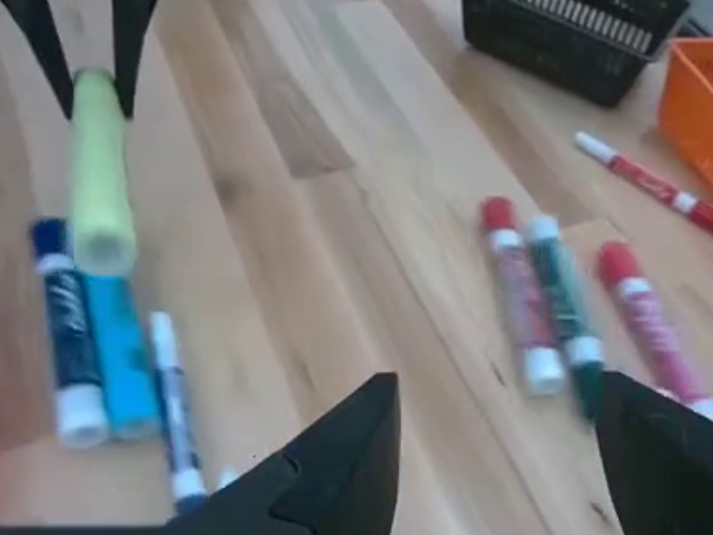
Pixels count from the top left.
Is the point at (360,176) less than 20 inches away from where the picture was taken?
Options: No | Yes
Yes
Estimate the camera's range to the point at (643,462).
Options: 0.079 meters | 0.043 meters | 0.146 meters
0.079 meters
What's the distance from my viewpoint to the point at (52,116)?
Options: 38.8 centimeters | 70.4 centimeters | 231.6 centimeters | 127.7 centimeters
38.8 centimeters
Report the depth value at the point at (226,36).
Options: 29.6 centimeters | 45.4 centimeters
45.4 centimeters
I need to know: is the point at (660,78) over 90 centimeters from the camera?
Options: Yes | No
No
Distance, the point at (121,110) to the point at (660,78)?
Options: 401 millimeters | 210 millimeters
401 millimeters
